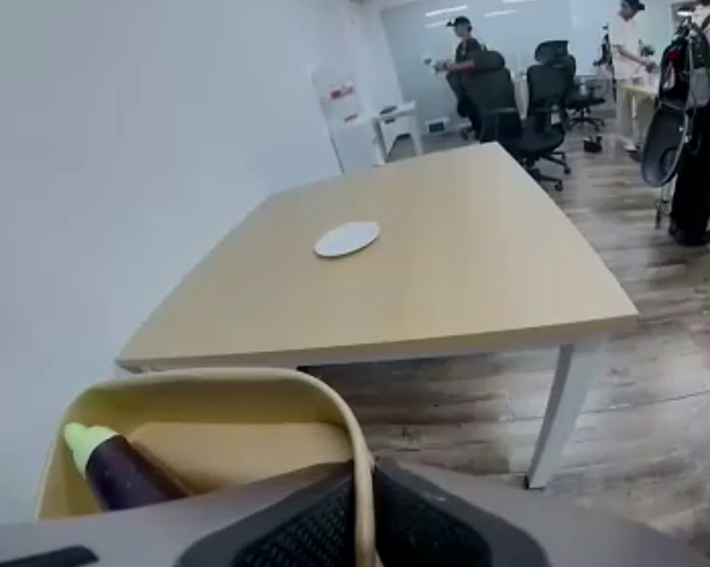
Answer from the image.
Which is at a greater distance from the camera, the spot at pixel (x=438, y=466) or the spot at pixel (x=373, y=59)?
=> the spot at pixel (x=373, y=59)
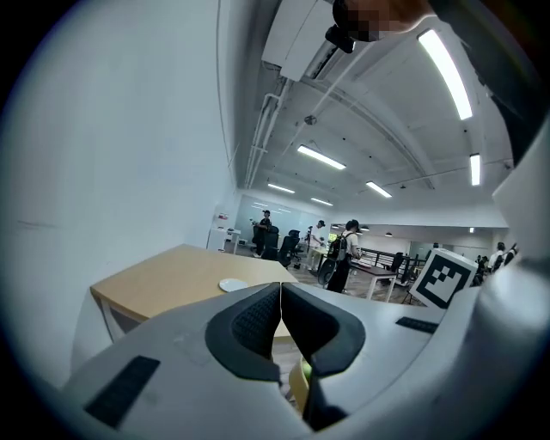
Which is at a greater distance from the camera, the spot at pixel (x=309, y=174) or the spot at pixel (x=250, y=128)?
=> the spot at pixel (x=309, y=174)
